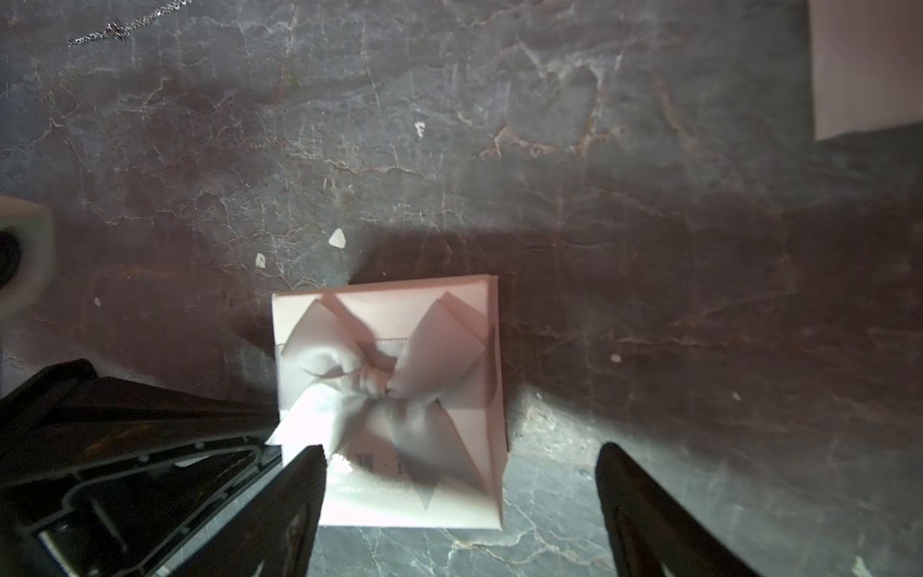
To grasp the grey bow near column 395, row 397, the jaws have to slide left.
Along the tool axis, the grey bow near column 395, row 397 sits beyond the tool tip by 0.013 metres.
